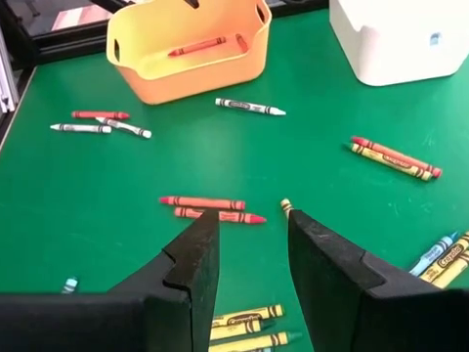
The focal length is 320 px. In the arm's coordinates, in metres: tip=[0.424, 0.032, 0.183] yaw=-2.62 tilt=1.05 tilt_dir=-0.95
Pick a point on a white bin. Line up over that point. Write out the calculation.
White bin: at (408, 39)
Where the gripper would land: (284, 338)
Error right in the picture ≈ 0.165 m
Error up in the picture ≈ 0.269 m
Picture right, in the arm's axes = (cos(yaw), sin(yaw)) = (cos(-2.62), sin(-2.62)) = (-0.867, -0.498)
Picture up, in the arm's axes = (-sin(yaw), cos(yaw)) = (0.498, -0.867)
Move = error right · picture right + error up · picture up = 0.165 · (-0.867, -0.498) + 0.269 · (0.498, -0.867) = (-0.009, -0.315) m
Target = tip + move = (0.424, 0.032) + (-0.009, -0.315) = (0.415, -0.283) m
Distance to move = √((-0.009)² + (-0.315)²) = 0.315 m
Lined up before the move (within 0.02 m)? 0.315 ≥ 0.02, so no
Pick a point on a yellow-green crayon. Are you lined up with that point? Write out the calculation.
Yellow-green crayon: at (467, 257)
Where the gripper would land: (284, 338)
Error right in the picture ≈ 0.153 m
Error up in the picture ≈ 0.054 m
Picture right, in the arm's axes = (cos(yaw), sin(yaw)) = (cos(-2.62), sin(-2.62)) = (-0.867, -0.498)
Picture up, in the arm's axes = (-sin(yaw), cos(yaw)) = (0.498, -0.867)
Move = error right · picture right + error up · picture up = 0.153 · (-0.867, -0.498) + 0.054 · (0.498, -0.867) = (-0.106, -0.123) m
Target = tip + move = (0.424, 0.032) + (-0.106, -0.123) = (0.318, -0.091) m
Distance to move = √((-0.106)² + (-0.123)²) = 0.162 m
Lined up (within 0.02 m)? 0.162 ≥ 0.02, so no
